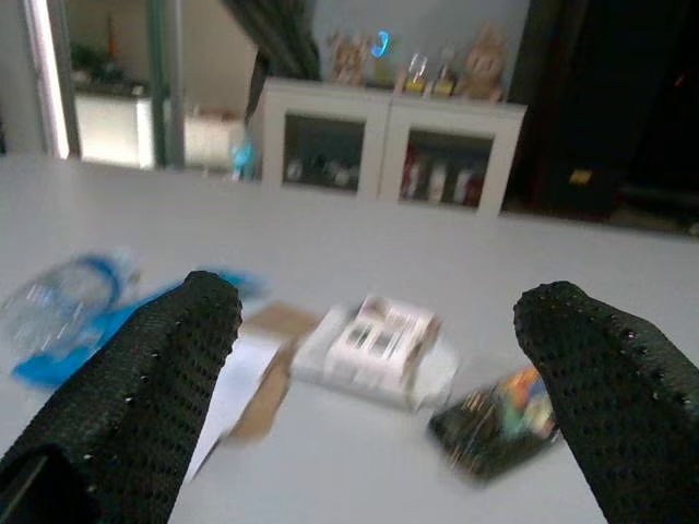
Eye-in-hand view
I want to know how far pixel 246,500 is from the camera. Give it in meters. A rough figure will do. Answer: 0.23 m
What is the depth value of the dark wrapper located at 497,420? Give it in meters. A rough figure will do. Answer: 0.27 m
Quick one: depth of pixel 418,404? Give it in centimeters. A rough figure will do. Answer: 30 cm
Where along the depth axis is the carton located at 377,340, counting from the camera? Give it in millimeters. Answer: 334 mm
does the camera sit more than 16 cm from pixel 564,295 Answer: no
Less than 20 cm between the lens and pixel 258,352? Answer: no
